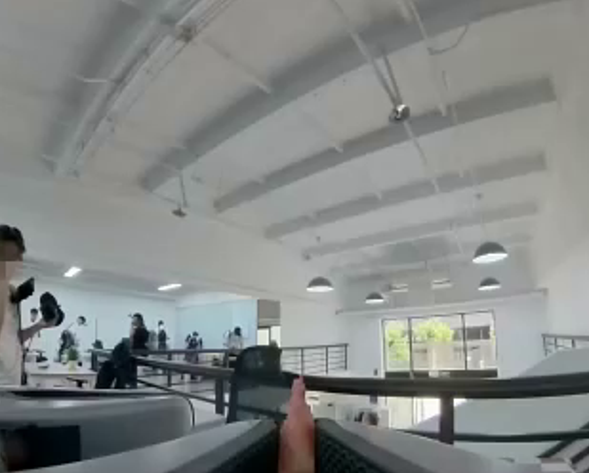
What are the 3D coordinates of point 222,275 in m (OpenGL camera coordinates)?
(-1.370, -0.724, -5.298)

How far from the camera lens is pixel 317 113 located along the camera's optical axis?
3.371m

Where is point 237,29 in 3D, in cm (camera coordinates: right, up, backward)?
(-48.8, 180.0, -224.2)

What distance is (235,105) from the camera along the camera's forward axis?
10.234 ft

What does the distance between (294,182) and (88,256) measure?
3.267 m

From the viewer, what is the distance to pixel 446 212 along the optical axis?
527.8 centimetres

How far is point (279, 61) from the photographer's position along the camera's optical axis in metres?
2.629

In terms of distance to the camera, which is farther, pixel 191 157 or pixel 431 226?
pixel 431 226

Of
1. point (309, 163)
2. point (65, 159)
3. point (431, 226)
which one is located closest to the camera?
point (65, 159)

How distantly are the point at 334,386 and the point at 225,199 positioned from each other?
4.455m

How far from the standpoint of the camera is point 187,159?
3717mm

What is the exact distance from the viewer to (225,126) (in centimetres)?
329.8

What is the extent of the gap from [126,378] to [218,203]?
362.1cm

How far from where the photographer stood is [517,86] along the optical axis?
271.9cm

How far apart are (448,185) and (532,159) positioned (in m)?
1.426

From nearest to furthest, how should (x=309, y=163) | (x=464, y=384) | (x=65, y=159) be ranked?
(x=464, y=384)
(x=65, y=159)
(x=309, y=163)

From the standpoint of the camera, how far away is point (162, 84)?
265.8 centimetres

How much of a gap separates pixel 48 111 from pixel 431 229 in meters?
6.389

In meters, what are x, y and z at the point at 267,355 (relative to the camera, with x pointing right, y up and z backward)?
(-0.130, -0.571, -1.303)

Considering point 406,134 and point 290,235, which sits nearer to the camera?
point 406,134

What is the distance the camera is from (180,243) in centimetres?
482.5

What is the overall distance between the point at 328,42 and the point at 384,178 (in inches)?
103.71

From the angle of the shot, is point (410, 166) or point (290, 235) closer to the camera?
point (410, 166)
